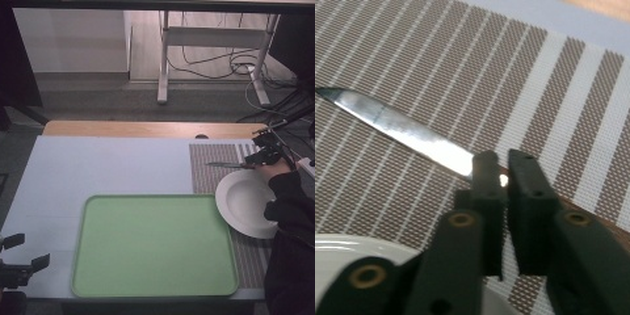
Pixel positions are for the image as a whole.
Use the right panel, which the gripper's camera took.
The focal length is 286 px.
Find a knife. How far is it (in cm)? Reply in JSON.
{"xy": [394, 129], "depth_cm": 15.2}
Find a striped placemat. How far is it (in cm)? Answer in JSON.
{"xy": [617, 124], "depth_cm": 14.8}
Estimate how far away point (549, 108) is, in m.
0.152
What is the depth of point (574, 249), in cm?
6.1
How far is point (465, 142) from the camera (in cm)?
14.9
